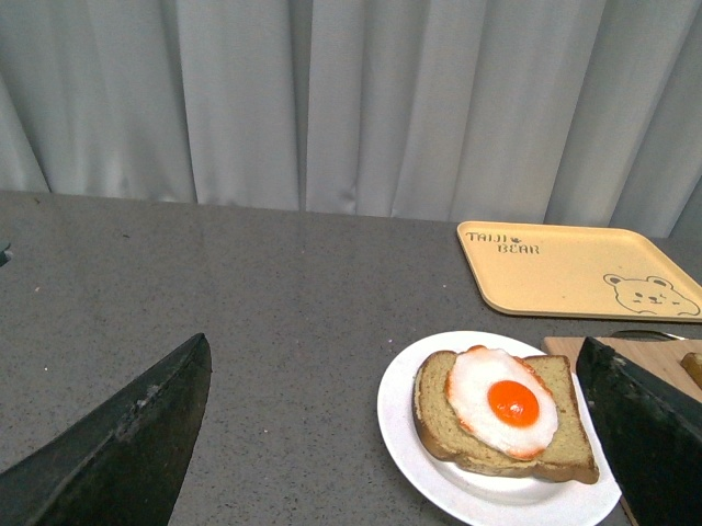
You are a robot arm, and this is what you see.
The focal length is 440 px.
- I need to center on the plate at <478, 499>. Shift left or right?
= right
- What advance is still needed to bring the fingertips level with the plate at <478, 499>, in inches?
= 4.4
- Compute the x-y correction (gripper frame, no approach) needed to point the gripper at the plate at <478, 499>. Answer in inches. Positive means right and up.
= 3.3, -9.4
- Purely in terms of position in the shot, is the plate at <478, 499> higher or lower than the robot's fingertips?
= lower
